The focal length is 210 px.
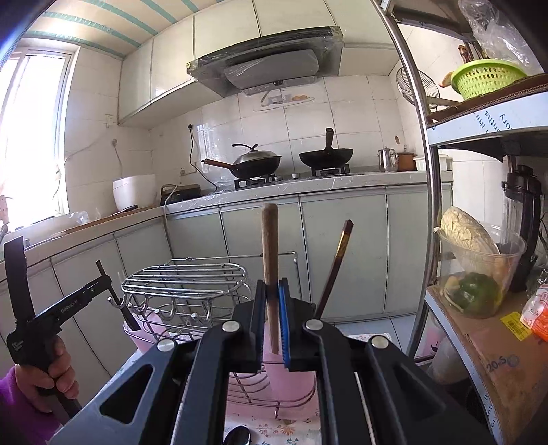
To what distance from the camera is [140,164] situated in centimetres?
149.6

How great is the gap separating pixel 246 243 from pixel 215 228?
0.177m

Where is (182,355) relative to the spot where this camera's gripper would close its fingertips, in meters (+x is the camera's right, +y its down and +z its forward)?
(-0.036, 0.011, -0.063)

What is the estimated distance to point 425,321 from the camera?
45.4 centimetres

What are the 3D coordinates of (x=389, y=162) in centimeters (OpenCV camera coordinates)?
(67.0, -40.7, 102.8)

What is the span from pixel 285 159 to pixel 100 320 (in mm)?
1440

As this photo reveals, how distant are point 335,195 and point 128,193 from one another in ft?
3.887

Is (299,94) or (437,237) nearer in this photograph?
(437,237)

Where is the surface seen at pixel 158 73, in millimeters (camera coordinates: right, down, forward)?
(-818, -1147, 1019)

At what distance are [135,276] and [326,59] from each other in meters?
1.489

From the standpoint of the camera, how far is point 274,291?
0.121 metres

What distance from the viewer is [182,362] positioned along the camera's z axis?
0.064 m

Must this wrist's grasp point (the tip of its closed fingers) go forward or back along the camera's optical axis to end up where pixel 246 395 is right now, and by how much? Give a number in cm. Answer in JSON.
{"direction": "forward", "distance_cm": 8.7}

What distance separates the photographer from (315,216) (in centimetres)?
92.0

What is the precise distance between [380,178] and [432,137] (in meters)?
0.490

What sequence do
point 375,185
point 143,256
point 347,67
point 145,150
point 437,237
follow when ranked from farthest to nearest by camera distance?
point 145,150, point 347,67, point 143,256, point 375,185, point 437,237

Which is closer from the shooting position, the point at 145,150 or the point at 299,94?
the point at 299,94

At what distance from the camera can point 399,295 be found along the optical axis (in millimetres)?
930

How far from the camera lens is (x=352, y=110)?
121.5 centimetres

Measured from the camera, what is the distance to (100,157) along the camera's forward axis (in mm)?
1072

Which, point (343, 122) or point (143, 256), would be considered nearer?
point (143, 256)

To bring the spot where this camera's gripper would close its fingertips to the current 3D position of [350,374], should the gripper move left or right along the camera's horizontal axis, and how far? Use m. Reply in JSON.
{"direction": "right", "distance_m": 0.023}

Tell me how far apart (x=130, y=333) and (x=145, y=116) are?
1697mm

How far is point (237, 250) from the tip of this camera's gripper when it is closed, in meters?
0.938

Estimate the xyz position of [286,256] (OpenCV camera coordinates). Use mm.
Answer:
(67, 113, 1003)

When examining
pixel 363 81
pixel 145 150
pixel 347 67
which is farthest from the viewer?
pixel 145 150

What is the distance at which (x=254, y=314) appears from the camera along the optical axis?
9.0cm
